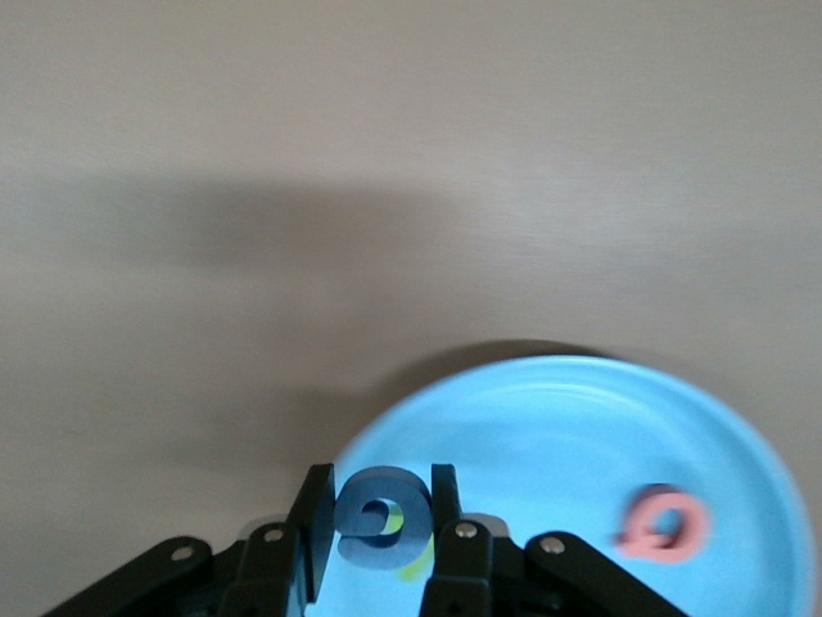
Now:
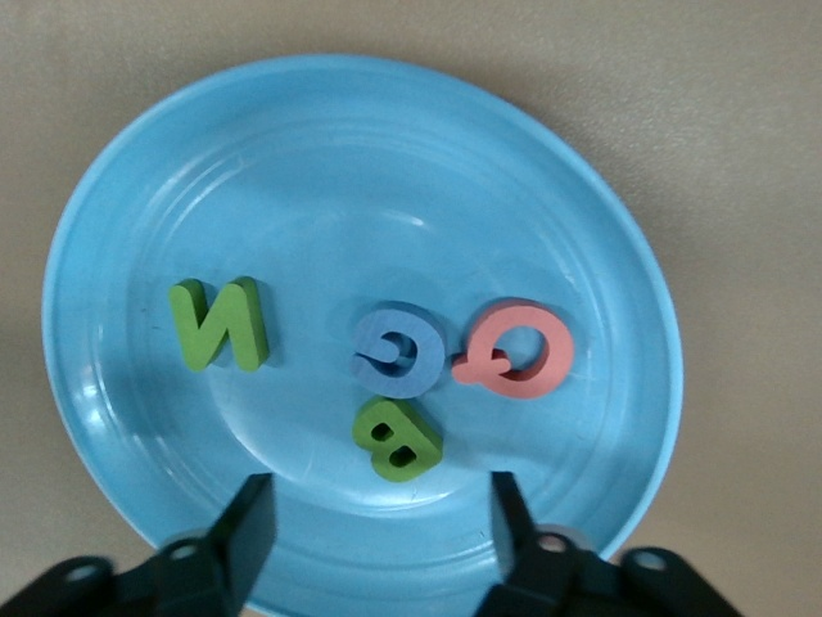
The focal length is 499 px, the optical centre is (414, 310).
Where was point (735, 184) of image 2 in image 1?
[794, 387]
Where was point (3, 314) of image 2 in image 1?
hidden
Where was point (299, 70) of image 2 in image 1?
[516, 363]
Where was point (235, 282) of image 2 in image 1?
hidden
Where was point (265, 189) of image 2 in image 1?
[465, 432]
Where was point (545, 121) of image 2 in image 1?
[661, 361]
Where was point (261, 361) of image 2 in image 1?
hidden
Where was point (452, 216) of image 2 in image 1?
[607, 435]
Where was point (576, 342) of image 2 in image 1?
[707, 514]
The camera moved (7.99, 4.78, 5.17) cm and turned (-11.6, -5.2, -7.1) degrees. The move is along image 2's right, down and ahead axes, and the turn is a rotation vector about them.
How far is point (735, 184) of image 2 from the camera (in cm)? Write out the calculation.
Match in image 1: (794, 387)
Lens distortion: small
Corrected for the turn = (794, 387) rotated by (11.6, 5.2, 7.1) degrees = (855, 339)
Shift in y = 339 - 184 = 155 px
Pixels from centre = 339 - 310 = 29 px
Depth = (focal length * move down - pixels from centre * move ahead) / shift = (499 * 4.78 - 29 * 5.17) / 155 = (2385.22 - 149.93) / 155 = 2235.29 / 155 = 14.4 cm
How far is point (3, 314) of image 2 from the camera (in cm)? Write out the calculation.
Match in image 1: hidden, so can't triangulate
Depth by eye: about 18.5 cm
